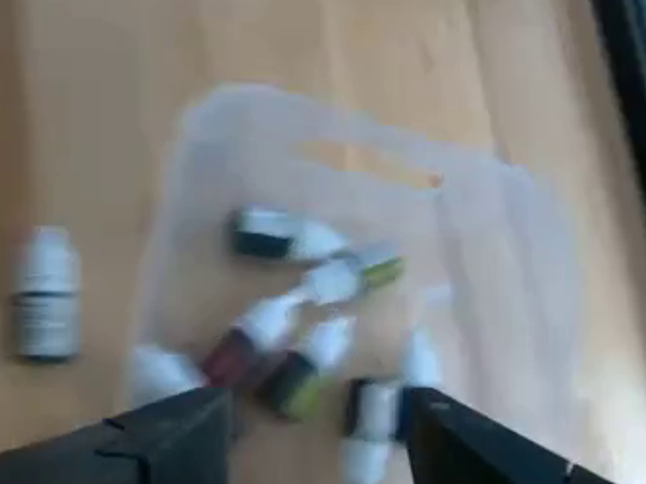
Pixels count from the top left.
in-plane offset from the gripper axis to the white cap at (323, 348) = right by 1 cm and down by 5 cm
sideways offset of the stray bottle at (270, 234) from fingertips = left by 1 cm
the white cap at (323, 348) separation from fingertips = 14 cm
